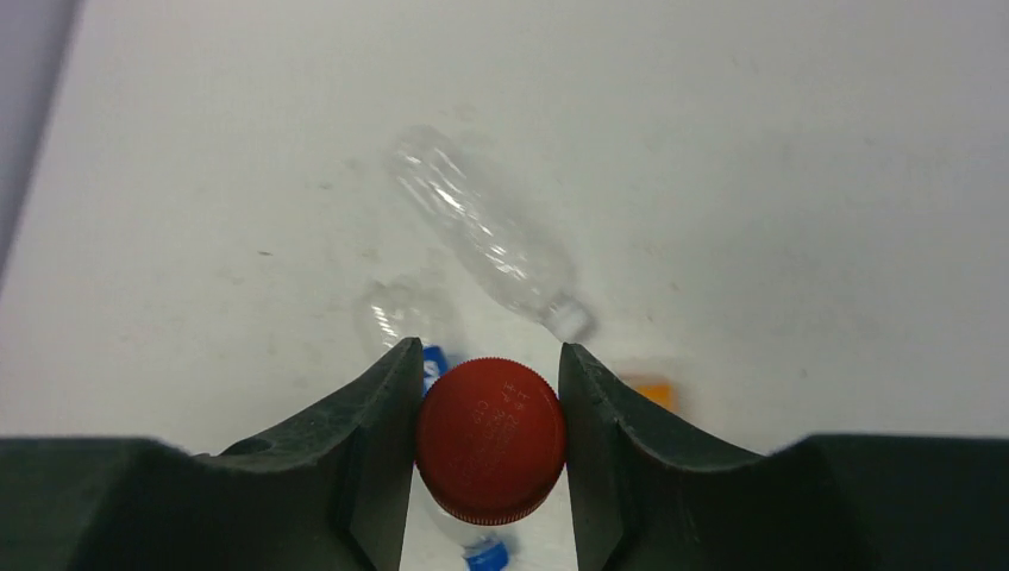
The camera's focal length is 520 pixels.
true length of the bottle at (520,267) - 8.6 inches
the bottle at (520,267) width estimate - 2.6 inches
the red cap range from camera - 4.8 inches
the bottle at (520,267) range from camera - 17.2 inches
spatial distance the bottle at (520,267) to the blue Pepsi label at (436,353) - 4.0 inches
